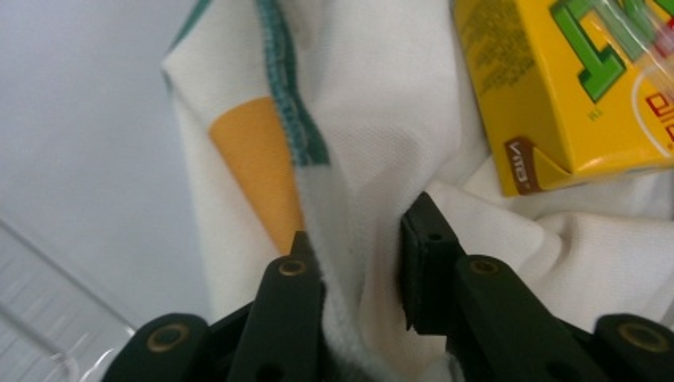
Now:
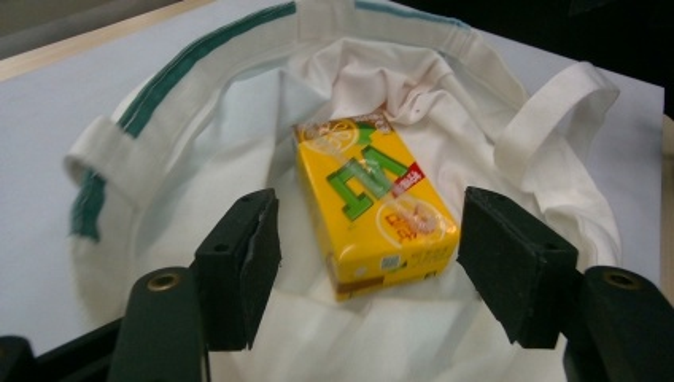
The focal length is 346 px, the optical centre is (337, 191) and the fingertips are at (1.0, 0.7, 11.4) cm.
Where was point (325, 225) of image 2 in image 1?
[551, 106]
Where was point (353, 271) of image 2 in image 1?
[574, 181]
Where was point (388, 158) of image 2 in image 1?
out of view
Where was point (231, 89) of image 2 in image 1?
out of view
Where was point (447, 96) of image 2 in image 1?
out of view
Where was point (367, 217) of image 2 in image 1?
[617, 96]
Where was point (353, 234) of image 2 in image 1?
[599, 130]
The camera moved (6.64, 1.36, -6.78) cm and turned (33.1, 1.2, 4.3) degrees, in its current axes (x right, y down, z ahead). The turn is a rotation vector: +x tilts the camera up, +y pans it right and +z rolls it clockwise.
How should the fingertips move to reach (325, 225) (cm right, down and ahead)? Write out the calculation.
Same point in image 1: (551, 106)
Lens distortion: small
With the camera's turn undone = (551, 106) rotated by (-33.1, -1.2, -4.3) degrees = (545, 295)
Parallax in x = 545 − 325 = 220 px
Pixels from centre = 545 − 337 = 208 px
Depth = (focal length × move right − pixels from centre × move ahead) ÷ parallax = (346 × 6.64 − 208 × (-6.78)) ÷ 220 = (2297.44 − (-1410.24)) ÷ 220 = 3707.68 ÷ 220 = 16.9 cm
Right of the camera = (x − centre x) × depth ÷ focal length = (325 − 337) × 16.9 ÷ 346 = -0.6 cm
Down from the camera = (y − centre y) × depth ÷ focal length = (225 − 191) × 16.9 ÷ 346 = 1.7 cm
Offset = (right, down, depth) − fingertips = (-0.6, 1.7, 16.9) − (1.0, 0.7, 11.4) = (-1.6, 1.0, 5.5) cm
Would the fingertips close on that exact spot? no
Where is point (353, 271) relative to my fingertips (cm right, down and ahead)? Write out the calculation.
Same point in image 1: (574, 181)
Lens distortion: small
With the camera's turn undone = (574, 181) rotated by (-33.1, -1.2, -4.3) degrees = (605, 379)
Parallax in x = 605 − 353 = 252 px
Pixels from centre = 605 − 337 = 268 px
Depth = (focal length × move right − pixels from centre × move ahead) ÷ parallax = (346 × 6.64 − 268 × (-6.78)) ÷ 252 = (2297.44 − (-1817.04)) ÷ 252 = 4114.48 ÷ 252 = 16.3 cm
Right of the camera = (x − centre x) × depth ÷ focal length = (353 − 337) × 16.3 ÷ 346 = 0.8 cm
Down from the camera = (y − centre y) × depth ÷ focal length = (271 − 191) × 16.3 ÷ 346 = 3.8 cm
Offset = (right, down, depth) − fingertips = (0.8, 3.8, 16.3) − (1.0, 0.7, 11.4) = (-0.2, 3.1, 4.9) cm
Would the fingertips close on that exact spot? no
